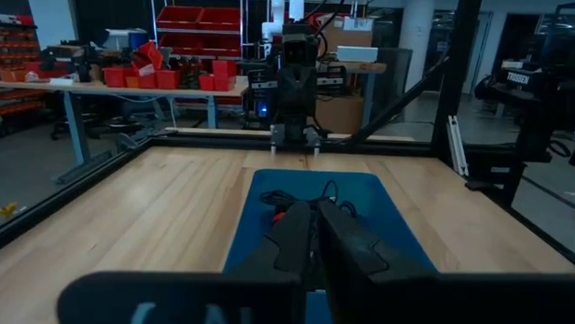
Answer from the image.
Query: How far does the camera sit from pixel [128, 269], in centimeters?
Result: Roughly 34.6 cm.
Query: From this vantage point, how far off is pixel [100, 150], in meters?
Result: Roughly 3.125 m.
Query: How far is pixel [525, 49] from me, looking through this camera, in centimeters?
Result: Roughly 434.7 cm.
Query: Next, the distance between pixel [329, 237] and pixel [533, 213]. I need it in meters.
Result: Roughly 2.840 m.
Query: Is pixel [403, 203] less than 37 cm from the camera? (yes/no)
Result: No.
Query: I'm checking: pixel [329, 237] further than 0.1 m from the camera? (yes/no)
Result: No.
